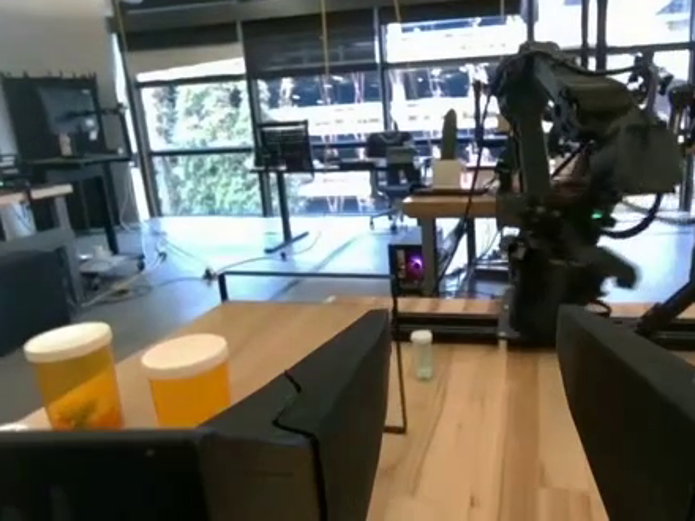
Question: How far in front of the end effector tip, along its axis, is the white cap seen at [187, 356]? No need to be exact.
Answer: roughly 15 centimetres

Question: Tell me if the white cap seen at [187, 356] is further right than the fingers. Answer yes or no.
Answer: no

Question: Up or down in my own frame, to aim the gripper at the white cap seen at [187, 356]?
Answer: down

